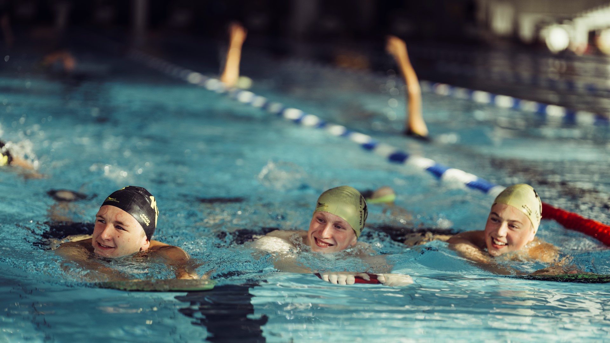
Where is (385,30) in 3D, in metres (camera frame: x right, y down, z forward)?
(3.50, -6.14, 28.38)

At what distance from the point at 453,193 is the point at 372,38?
69.7 feet

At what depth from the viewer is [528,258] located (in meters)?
3.63

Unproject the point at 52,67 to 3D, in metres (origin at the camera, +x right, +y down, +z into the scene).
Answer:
(-4.82, -1.99, 12.44)

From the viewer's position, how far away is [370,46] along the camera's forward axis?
74.4 feet

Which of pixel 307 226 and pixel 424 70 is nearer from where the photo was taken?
pixel 307 226

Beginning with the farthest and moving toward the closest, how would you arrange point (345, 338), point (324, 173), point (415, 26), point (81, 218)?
1. point (415, 26)
2. point (324, 173)
3. point (81, 218)
4. point (345, 338)

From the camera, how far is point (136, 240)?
321 centimetres

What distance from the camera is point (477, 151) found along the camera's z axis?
746cm

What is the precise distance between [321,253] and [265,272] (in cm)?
33

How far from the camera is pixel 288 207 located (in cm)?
495

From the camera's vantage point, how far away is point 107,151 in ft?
21.4

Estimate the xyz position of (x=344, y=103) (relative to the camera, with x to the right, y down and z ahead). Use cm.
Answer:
(66, -113, 1086)

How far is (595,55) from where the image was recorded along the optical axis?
19906mm

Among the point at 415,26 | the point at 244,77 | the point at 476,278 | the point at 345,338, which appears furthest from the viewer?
the point at 415,26

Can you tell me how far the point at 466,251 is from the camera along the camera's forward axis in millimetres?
3658

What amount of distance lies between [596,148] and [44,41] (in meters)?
15.9

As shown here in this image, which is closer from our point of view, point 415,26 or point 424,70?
point 424,70

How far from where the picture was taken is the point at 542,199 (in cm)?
536

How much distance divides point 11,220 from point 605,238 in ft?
12.2

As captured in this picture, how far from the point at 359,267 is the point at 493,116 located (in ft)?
23.4

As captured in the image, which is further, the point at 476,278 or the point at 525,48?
the point at 525,48

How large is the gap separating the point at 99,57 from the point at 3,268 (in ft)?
46.3
